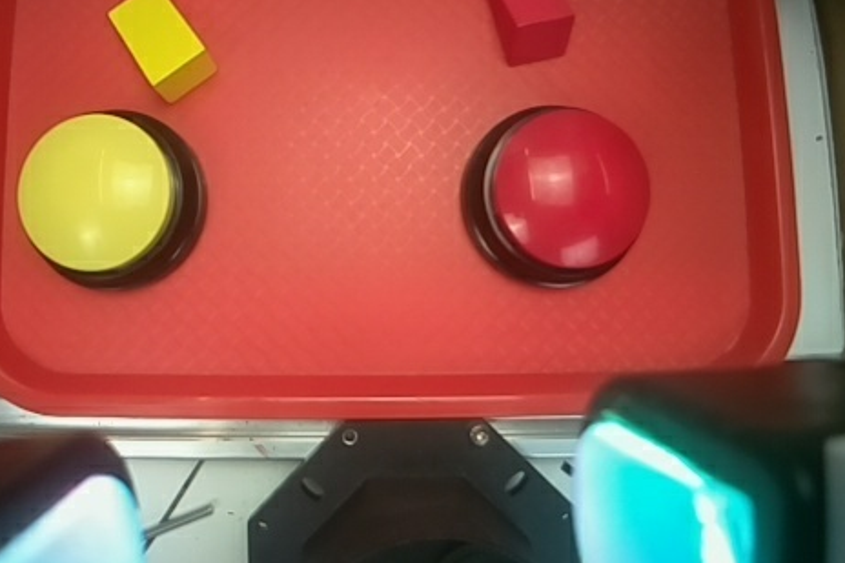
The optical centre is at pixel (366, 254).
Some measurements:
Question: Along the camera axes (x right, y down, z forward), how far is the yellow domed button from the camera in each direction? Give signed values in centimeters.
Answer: (-11.6, -3.1, 25.8)

